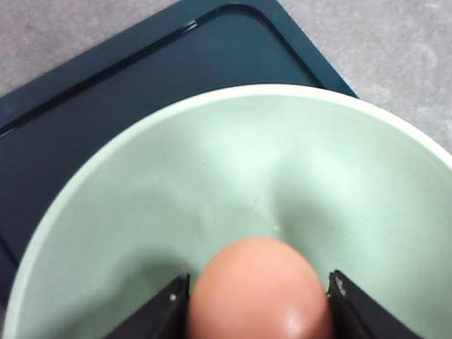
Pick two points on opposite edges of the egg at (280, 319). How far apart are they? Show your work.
Real span ~ 3.9 cm
Edge pixels: (187, 319), (331, 319)
Apparent span = 331 - 187 = 144 px
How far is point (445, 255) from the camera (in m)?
0.127
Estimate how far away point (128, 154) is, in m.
0.116
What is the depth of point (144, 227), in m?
0.131
